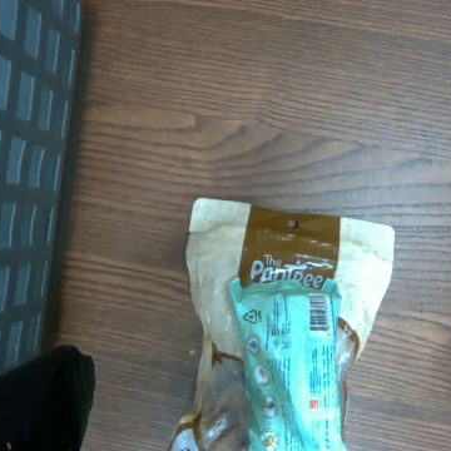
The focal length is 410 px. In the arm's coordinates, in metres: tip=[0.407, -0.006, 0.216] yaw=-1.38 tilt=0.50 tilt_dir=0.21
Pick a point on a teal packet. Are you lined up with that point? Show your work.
Teal packet: at (286, 311)
Going straight down, the gripper lands at: (283, 287)
Error right in the image ≈ 0.001 m
Error up in the image ≈ -0.015 m
Image right, in the arm's axes = (cos(yaw), sin(yaw)) = (cos(-1.38), sin(-1.38)) = (0.190, -0.982)
Image up, in the arm's axes = (-sin(yaw), cos(yaw)) = (0.982, 0.190)
Move = error right × image right + error up × image up = 0.001 × (0.190, -0.982) + (-0.015) × (0.982, 0.190) = (-0.015, -0.004) m
New position = tip + move = (0.407, -0.006) + (-0.015, -0.004) = (0.392, -0.010) m
Distance to move = √((-0.015)² + (-0.004)²) = 0.016 m
Lined up (within 0.02 m)? 0.016 < 0.02, so yes
